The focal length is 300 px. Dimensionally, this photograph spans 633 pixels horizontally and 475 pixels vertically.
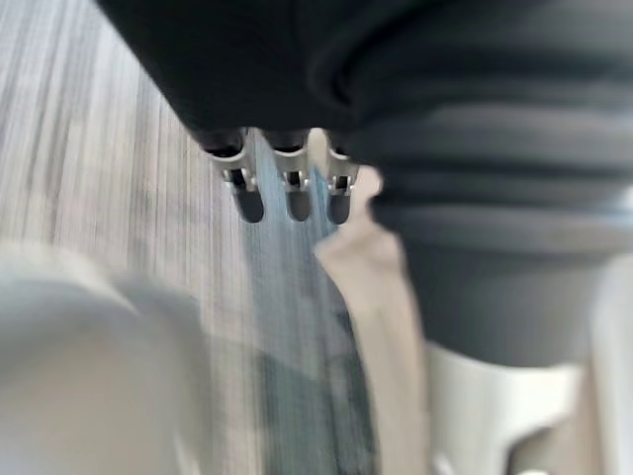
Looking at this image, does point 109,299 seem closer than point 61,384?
No

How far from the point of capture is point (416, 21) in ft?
0.151

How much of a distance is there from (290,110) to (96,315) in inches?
8.05

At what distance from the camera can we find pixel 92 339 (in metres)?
0.190

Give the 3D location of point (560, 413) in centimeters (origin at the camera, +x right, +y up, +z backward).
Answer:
(5.6, -4.0, -7.1)

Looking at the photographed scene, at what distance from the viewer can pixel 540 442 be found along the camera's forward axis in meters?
0.068

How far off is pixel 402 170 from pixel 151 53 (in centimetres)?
5.7

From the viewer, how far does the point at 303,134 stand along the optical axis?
12.5 centimetres

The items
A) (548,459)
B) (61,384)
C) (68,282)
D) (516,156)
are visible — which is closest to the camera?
(516,156)

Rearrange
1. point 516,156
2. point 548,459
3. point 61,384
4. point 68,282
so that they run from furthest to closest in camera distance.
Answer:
1. point 68,282
2. point 61,384
3. point 548,459
4. point 516,156

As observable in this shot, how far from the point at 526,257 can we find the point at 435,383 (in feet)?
0.120

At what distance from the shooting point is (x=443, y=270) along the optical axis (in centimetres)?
6.1

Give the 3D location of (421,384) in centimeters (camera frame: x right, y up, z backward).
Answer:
(6.4, -9.1, -19.7)

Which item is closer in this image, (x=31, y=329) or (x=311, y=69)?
(x=311, y=69)

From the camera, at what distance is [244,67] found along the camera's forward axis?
6.3 centimetres

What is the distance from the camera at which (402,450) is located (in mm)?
196

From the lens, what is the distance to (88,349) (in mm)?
186

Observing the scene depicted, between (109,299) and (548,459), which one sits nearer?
(548,459)

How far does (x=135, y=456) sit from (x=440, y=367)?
0.205 meters

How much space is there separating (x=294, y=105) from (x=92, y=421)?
21.4cm

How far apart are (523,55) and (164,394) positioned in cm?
24.3

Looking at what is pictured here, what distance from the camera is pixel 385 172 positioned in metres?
0.062

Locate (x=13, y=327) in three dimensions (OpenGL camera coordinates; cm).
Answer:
(-18.4, -4.8, -17.4)
